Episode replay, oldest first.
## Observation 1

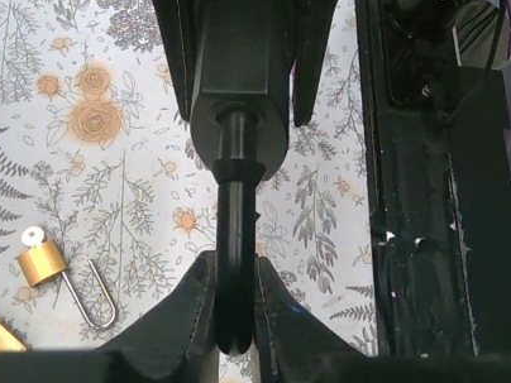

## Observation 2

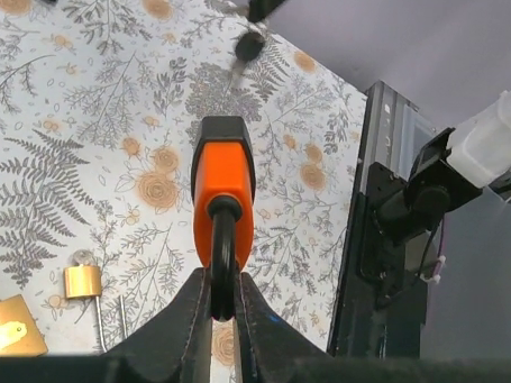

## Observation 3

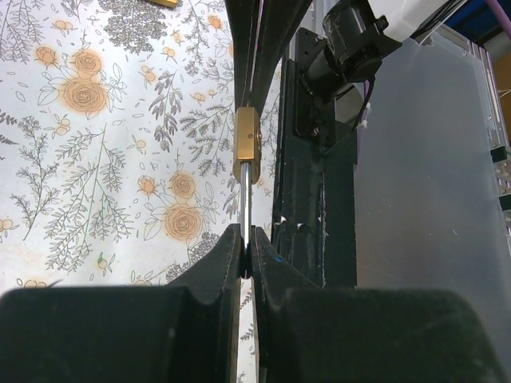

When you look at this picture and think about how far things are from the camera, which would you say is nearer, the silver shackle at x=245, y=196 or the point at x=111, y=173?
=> The silver shackle at x=245, y=196
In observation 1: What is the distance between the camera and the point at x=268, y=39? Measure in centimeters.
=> 11.8 centimeters
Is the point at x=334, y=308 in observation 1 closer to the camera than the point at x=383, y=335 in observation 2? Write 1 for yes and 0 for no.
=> 1
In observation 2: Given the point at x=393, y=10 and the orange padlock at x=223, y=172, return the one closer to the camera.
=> The orange padlock at x=223, y=172
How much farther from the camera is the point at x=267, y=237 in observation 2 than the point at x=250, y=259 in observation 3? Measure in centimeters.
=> 37.4 centimeters
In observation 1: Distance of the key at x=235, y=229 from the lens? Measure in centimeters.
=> 11.2 centimeters
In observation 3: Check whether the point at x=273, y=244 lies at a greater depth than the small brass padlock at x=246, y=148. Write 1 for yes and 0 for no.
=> 1
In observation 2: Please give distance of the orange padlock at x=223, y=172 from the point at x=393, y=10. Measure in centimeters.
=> 65.1 centimeters
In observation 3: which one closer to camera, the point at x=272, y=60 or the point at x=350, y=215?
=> The point at x=272, y=60
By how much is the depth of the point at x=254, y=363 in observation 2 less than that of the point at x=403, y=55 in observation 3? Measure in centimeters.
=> 54.5 centimeters
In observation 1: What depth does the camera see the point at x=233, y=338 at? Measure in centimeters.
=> 10.6 centimeters
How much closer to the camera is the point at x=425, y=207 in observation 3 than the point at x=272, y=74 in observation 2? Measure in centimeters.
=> 13.0 centimeters
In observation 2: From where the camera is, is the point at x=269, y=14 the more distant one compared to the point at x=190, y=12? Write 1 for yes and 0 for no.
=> 0
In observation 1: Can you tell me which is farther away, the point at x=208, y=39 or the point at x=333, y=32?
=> The point at x=333, y=32
